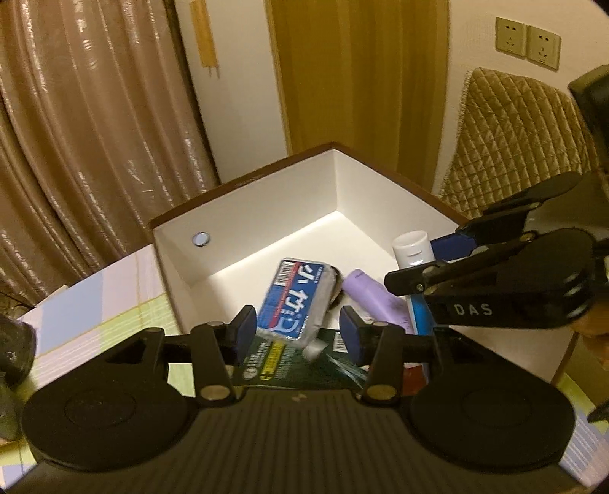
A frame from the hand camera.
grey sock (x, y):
Not visible
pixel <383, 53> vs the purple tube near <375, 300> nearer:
The purple tube near <375, 300>
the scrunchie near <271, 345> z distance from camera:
No scrunchie in view
